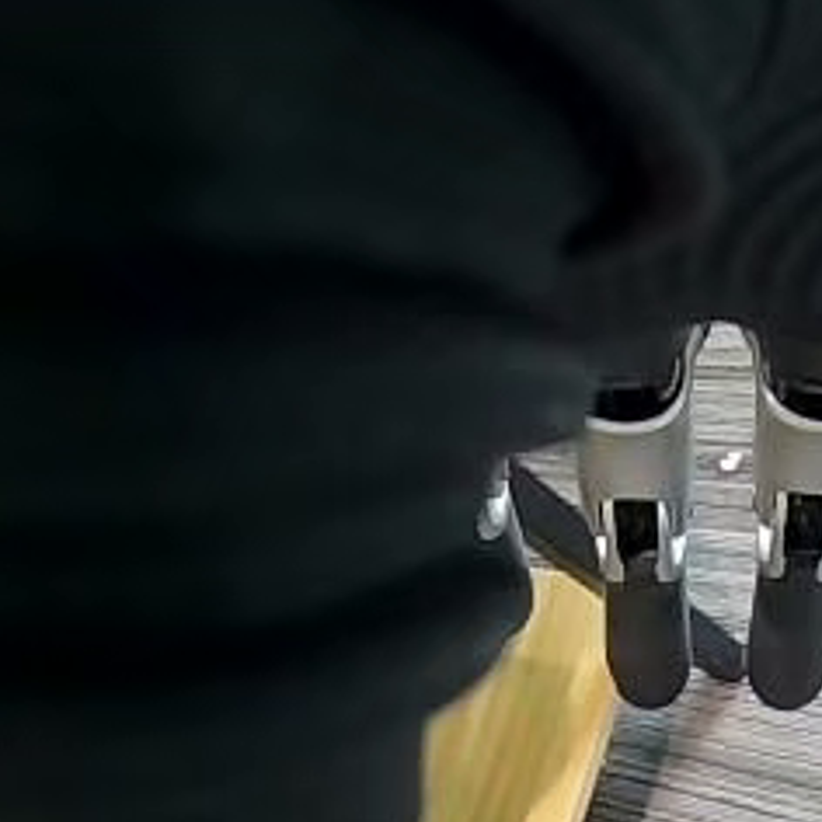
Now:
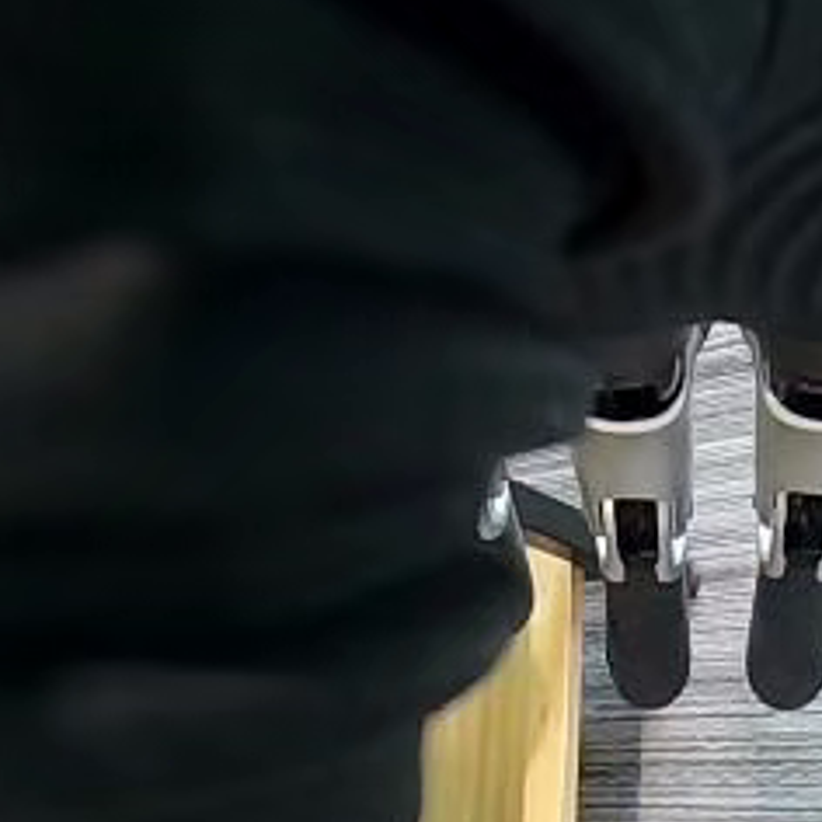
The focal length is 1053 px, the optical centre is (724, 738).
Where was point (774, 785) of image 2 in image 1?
out of view
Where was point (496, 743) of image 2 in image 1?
[508, 776]
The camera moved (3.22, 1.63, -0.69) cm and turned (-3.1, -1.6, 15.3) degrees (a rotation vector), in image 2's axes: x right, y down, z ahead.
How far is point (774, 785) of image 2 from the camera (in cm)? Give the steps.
Match in image 1: out of view, so can't triangulate
Depth ≈ 65.6 cm
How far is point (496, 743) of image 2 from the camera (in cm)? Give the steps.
Match in image 1: (508, 776)
Lens distortion: small
Without the rotation = (508, 776) rotated by (3.1, 1.6, -15.3) degrees = (549, 771)
Shift in x = 549 - 496 = 53 px
Pixels from centre = 549 - 724 = -175 px
Depth = (focal length × move right - pixels from centre × move ahead) / shift = (1053 × 3.22 - (-175) × (-0.69)) / 53 = (3390.66 - 120.75) / 53 = 3269.91 / 53 = 61.7 cm
